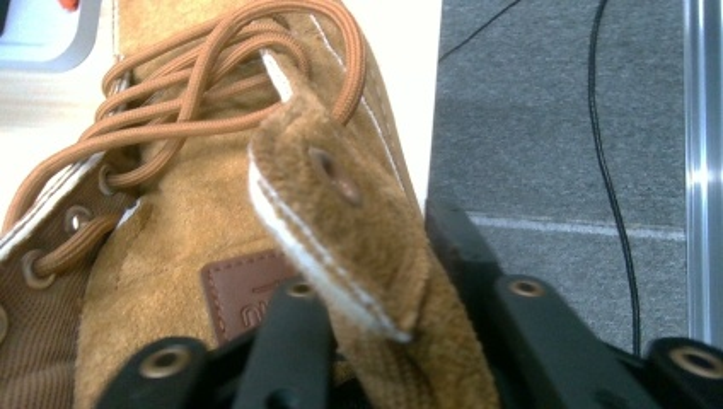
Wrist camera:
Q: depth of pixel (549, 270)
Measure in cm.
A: I'd say 74.9 cm.
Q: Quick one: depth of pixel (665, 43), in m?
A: Around 0.757 m.
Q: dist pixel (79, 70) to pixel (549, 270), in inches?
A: Looks like 31.3 in.
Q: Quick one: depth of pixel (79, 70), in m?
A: Close to 0.224 m.
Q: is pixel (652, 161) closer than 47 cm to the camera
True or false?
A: False.
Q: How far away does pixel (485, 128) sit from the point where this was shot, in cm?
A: Approximately 78.4 cm.
